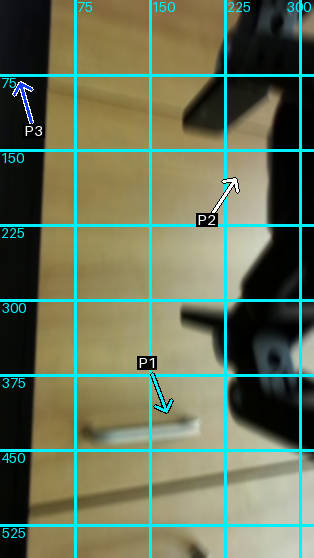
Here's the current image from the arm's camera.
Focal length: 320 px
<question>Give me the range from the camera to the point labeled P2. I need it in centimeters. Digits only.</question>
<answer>44.1</answer>
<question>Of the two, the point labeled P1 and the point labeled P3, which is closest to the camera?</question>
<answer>point labeled P1</answer>
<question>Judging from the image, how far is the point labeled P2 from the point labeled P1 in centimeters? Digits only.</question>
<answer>31.1</answer>
